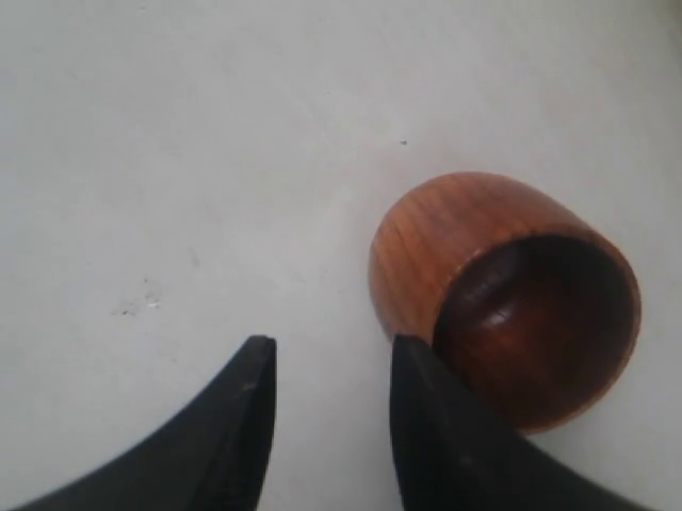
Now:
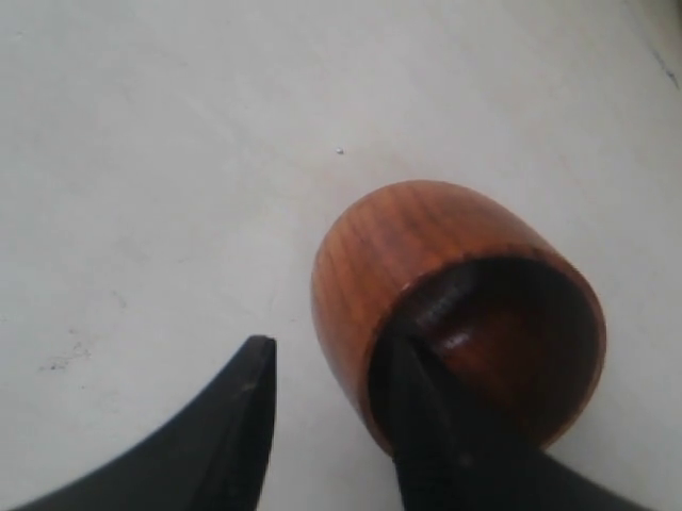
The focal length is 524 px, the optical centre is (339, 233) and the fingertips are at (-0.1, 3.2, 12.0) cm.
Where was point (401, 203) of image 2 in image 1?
[465, 187]
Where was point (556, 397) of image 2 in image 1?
[588, 372]
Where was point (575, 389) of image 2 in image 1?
[607, 366]
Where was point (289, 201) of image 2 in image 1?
[352, 183]
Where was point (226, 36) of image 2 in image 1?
[317, 30]
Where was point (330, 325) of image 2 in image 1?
[396, 289]
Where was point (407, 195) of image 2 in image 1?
[469, 181]
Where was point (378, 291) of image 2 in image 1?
[451, 258]
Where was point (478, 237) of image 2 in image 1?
[542, 217]
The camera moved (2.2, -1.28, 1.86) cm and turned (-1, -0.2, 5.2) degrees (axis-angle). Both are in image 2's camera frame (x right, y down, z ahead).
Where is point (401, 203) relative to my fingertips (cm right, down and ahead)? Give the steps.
Same point in image 1: (465, 187)
Lens distortion: small
Corrected for the turn = (465, 187) rotated by (1, 0.2, -5.2) degrees = (462, 166)
Disparity in x = 462 - 401 = 61 px
Pixels from centre = 462 - 339 = 123 px
Depth = (focal length * move right - pixels from centre * move ahead) / disparity = (524 * 2.2 - 123 * 1.86) / 61 = (1152.8 - 228.78) / 61 = 924.02 / 61 = 15.1 cm
Right of the camera = (x - centre x) * depth / focal length = (401 - 339) * 15.1 / 524 = 1.8 cm
Down from the camera = (y - centre y) * depth / focal length = (203 - 233) * 15.1 / 524 = -0.9 cm
From the fingertips = (right, down, depth) - fingertips = (1.8, -0.9, 15.1) - (-0.1, 3.2, 12.0) = (1.9, -4.1, 3.1) cm
Between the fingers? no
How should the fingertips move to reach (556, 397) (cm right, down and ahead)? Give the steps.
Same point in image 1: (588, 372)
Lens distortion: small
Corrected for the turn = (588, 372) rotated by (1, 0.2, -5.2) degrees = (600, 339)
Disparity in y = 339 - 397 = -58 px
Pixels from centre = 339 - 233 = 106 px
Depth = (focal length * move down - pixels from centre * move ahead) / disparity = (524 * (-1.28) - 106 * 1.86) / (-58) = (-670.72 - 197.16) / (-58) = -867.88 / (-58) = 15.0 cm
Right of the camera = (x - centre x) * depth / focal length = (556 - 339) * 15.0 / 524 = 6.2 cm
Down from the camera = (y - centre y) * depth / focal length = (397 - 233) * 15.0 / 524 = 4.7 cm
From the fingertips = (right, down, depth) - fingertips = (6.2, 4.7, 15.0) - (-0.1, 3.2, 12.0) = (6.3, 1.5, 3.0) cm
Between the fingers? no
